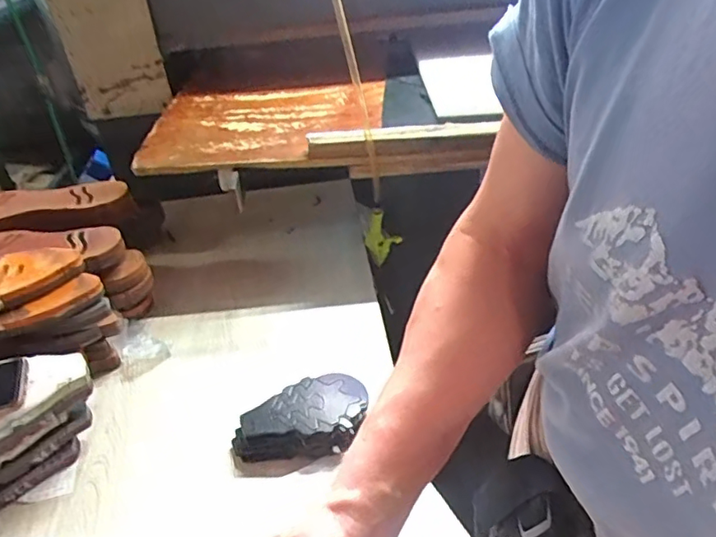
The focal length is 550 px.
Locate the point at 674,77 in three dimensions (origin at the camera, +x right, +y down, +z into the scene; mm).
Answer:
(114, -69, 198)

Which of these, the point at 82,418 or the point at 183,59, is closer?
the point at 82,418

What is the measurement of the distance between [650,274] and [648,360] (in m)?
0.054

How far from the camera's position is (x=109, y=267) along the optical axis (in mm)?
776

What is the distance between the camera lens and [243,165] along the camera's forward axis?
82.5 centimetres

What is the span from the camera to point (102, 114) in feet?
3.713

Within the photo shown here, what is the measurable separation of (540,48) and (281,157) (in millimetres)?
573

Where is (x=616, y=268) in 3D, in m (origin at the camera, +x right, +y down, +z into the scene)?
(0.110, 0.000, 0.234)

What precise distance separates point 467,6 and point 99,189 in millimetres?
813

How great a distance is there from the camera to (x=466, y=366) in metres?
0.374

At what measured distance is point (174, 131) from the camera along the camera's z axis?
3.084 feet

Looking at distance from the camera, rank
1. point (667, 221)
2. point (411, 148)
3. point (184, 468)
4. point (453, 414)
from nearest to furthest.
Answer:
point (667, 221) < point (453, 414) < point (184, 468) < point (411, 148)

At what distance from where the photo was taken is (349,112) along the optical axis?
0.950m

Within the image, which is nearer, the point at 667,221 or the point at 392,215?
the point at 667,221

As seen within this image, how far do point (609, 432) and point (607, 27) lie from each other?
19.6 centimetres

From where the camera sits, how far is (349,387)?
66.3 centimetres

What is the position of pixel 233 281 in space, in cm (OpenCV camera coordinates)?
(-22.2, 2.3, 98.2)

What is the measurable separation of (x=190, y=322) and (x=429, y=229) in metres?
0.446

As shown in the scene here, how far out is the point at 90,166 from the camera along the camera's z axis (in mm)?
2055

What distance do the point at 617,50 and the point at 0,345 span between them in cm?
73.0

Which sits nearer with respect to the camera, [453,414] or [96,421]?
[453,414]

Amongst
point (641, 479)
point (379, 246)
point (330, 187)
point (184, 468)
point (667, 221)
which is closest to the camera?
point (667, 221)

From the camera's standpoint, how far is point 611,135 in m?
0.231
